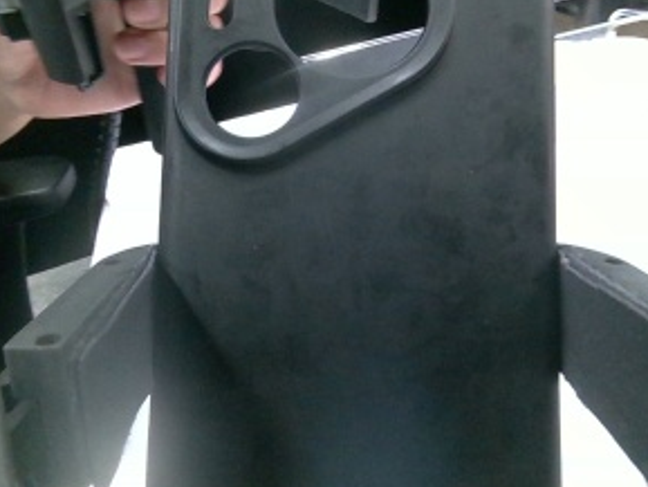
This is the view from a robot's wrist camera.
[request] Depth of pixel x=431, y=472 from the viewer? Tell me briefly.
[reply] 8.1 cm, roughly.
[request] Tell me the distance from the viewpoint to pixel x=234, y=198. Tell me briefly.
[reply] Roughly 7.9 cm.
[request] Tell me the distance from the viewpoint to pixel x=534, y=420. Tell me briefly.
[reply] The depth is 8.3 cm.
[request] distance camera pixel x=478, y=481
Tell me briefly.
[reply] I'd estimate 8.2 cm.
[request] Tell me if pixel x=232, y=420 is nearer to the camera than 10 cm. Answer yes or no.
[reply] Yes
